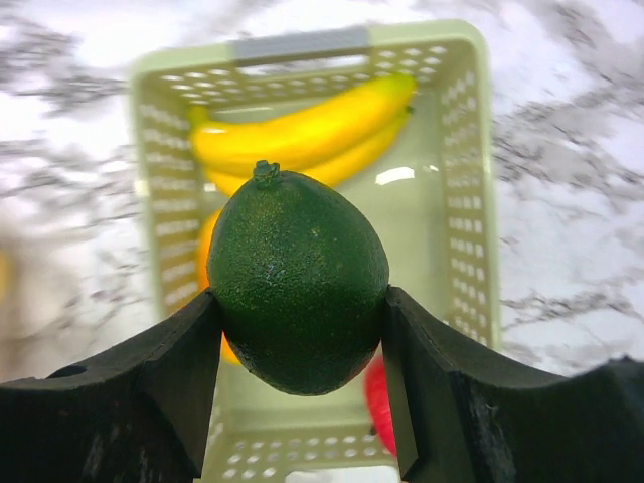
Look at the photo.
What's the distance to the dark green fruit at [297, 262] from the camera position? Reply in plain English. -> It's 0.114 m away.
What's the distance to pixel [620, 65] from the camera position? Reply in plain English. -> It's 0.294 m away.
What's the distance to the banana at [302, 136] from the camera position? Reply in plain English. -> It's 0.241 m away.
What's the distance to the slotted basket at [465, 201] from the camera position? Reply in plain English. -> It's 0.260 m away.
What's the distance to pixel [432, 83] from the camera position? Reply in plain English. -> It's 0.285 m away.
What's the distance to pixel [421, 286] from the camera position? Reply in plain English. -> It's 0.314 m away.
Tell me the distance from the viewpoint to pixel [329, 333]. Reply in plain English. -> It's about 0.119 m away.
